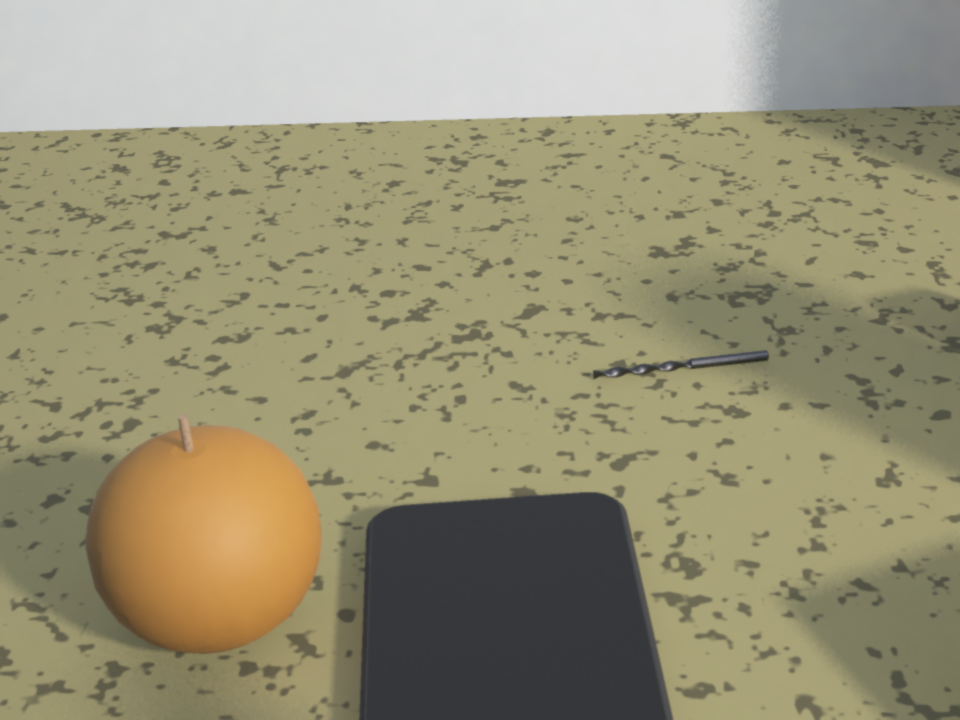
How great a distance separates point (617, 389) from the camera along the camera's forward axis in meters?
0.502

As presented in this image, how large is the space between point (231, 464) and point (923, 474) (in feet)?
0.706

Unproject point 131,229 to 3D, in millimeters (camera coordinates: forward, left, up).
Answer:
(639, 154, 58)

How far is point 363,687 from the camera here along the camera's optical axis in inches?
14.55

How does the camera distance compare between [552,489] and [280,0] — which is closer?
[552,489]

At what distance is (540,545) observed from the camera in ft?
1.362

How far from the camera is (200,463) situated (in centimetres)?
37.3

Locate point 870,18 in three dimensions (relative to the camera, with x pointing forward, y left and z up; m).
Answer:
(0.694, -0.187, 0.164)

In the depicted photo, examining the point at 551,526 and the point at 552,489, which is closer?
the point at 551,526

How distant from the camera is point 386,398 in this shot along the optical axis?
50.5cm

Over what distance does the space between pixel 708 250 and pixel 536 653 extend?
25.8 cm

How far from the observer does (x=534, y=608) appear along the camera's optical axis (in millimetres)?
391

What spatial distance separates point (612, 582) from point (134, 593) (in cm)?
12.8

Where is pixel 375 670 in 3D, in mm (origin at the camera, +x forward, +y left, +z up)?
(374, 27, -80)

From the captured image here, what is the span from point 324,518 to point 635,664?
0.391ft

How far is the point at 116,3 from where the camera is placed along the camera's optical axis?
28.14 inches

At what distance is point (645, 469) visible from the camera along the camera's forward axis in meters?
0.459

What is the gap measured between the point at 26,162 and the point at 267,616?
0.412 meters

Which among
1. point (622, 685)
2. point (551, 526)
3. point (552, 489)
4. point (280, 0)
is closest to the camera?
point (622, 685)

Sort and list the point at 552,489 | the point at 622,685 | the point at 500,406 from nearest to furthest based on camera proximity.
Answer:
the point at 622,685, the point at 552,489, the point at 500,406

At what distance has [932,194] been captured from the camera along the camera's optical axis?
0.625 meters

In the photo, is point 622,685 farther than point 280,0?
No

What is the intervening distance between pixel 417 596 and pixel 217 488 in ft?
0.218
